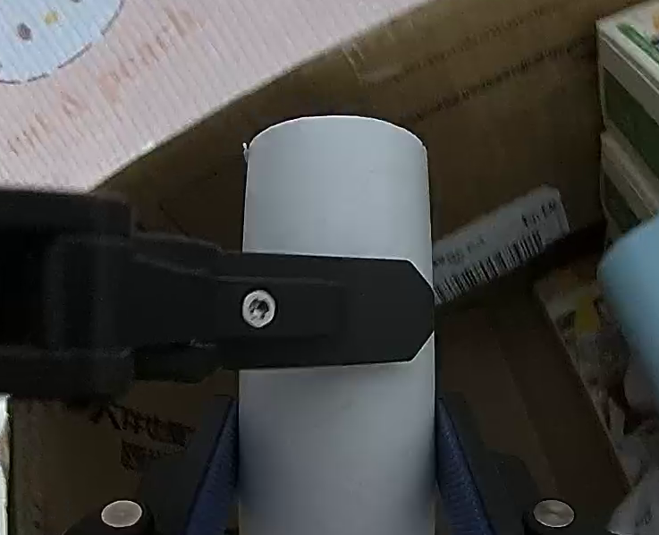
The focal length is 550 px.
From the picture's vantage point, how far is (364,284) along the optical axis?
9.4 centimetres

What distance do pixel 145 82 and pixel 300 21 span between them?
14.7 centimetres

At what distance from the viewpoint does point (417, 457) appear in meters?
0.104

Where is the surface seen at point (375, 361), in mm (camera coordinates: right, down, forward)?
(8, 16, 95)

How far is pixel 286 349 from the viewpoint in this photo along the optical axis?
0.283ft

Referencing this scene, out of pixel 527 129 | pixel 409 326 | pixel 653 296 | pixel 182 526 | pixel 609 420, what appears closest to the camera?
pixel 182 526

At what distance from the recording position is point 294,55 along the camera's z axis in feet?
1.400

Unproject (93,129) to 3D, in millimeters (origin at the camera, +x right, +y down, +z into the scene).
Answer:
(-218, -127, 461)

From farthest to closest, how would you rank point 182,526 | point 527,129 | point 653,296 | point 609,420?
point 609,420, point 527,129, point 653,296, point 182,526

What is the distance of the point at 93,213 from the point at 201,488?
51mm

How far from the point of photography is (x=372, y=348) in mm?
94

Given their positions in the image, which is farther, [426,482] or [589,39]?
[589,39]

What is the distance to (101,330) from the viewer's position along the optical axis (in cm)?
6.4

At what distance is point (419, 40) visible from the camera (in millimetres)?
139

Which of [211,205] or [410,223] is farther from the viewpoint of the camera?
[211,205]

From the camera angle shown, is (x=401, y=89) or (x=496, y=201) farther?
(x=496, y=201)

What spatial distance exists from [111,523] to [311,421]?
0.042 m

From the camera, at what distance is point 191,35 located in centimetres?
42.3

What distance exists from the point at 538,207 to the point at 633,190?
41 millimetres

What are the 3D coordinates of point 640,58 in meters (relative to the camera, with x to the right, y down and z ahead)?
(0.084, -0.056, 0.122)

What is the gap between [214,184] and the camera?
165 millimetres

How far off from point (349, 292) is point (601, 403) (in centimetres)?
17.7
